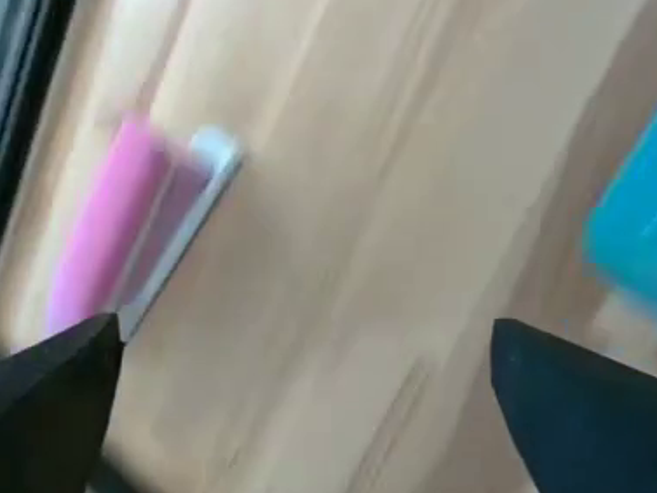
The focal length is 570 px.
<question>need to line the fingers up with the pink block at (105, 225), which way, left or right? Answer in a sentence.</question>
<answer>In the photo, the pink block at (105, 225) is found to the left of the gripper.</answer>
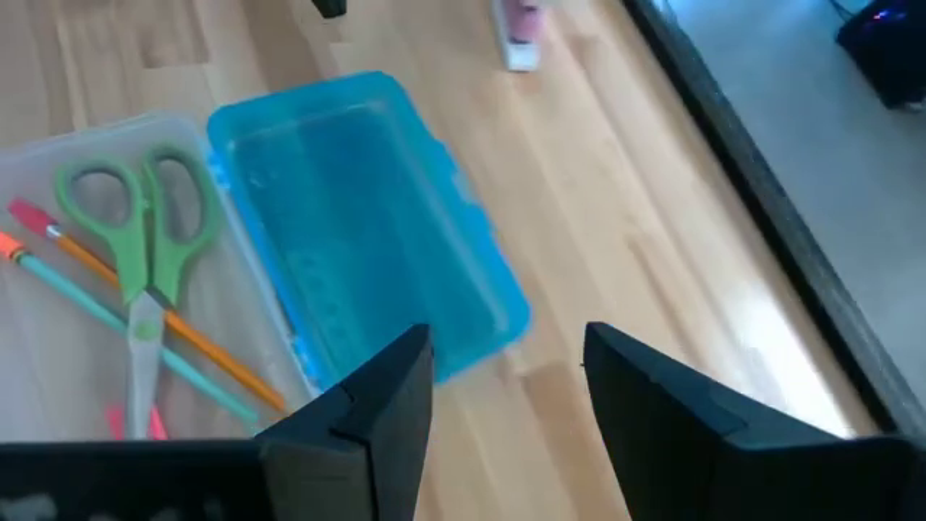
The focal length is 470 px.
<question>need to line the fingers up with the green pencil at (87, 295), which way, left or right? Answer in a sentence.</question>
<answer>In the photo, the green pencil at (87, 295) is found to the left of the gripper.</answer>
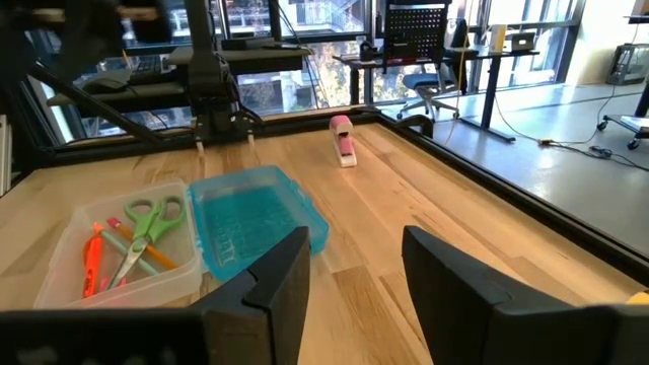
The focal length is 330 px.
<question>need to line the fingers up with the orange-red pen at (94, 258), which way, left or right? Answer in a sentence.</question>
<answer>In the photo, the orange-red pen at (94, 258) is found to the left of the gripper.</answer>
